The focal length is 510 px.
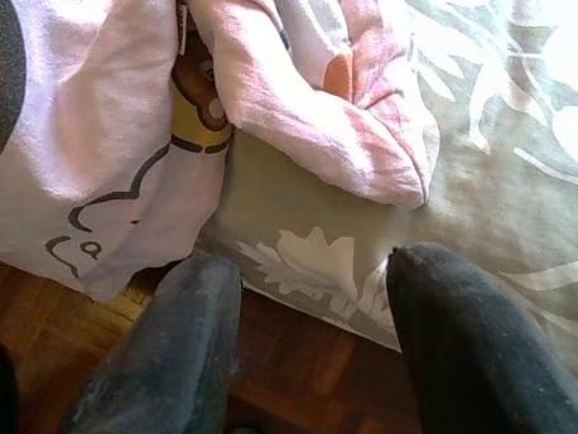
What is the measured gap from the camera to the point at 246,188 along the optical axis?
279 millimetres

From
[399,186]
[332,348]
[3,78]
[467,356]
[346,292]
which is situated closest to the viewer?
[467,356]

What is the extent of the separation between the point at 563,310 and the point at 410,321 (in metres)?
0.231

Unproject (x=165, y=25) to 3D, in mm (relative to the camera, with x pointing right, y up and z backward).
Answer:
(-51, 79, -212)

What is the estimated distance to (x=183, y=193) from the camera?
0.873ft

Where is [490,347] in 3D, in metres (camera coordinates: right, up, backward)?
(0.026, -0.017, -0.063)

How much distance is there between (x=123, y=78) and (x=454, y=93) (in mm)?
172

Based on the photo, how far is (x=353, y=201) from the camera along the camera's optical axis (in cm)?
27.4

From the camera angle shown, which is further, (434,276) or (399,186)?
(399,186)

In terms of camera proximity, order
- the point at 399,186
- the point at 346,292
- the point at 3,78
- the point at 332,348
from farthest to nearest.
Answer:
the point at 332,348 → the point at 346,292 → the point at 399,186 → the point at 3,78

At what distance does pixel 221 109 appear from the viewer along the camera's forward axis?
0.246m

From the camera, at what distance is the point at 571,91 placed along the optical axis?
0.915 feet

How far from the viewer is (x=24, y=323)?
2.194ft

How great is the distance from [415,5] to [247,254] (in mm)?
173

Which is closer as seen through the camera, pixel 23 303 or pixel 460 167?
pixel 460 167

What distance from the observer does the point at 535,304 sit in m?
0.277

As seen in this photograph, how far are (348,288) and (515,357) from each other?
0.794 feet

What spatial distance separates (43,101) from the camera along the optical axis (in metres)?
0.211

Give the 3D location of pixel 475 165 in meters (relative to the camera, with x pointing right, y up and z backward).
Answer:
(0.100, 0.027, -0.271)

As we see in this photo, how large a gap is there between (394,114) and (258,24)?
0.082 m

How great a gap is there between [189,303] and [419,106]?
22.8cm

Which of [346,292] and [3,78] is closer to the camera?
[3,78]

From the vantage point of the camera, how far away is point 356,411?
65.3cm
